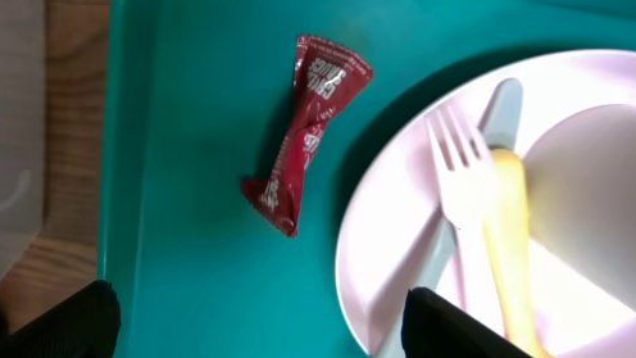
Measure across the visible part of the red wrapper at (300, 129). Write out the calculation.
Real size ≈ 7.9 cm
Endpoints: (261, 211), (341, 46)
Apparent size = √((341 - 261)² + (211 - 46)²) = 183 px
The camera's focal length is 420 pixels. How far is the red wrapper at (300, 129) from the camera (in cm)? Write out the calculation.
Distance from the camera = focal length · real size / apparent size = 420 · 7.9 / 183 = 18.1 cm
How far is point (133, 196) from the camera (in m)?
0.205
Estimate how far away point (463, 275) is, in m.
0.200
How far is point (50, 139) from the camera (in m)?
0.202
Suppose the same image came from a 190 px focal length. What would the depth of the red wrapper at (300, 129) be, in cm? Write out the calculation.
Distance from the camera = focal length · real size / apparent size = 190 · 7.9 / 183 = 8.2 cm
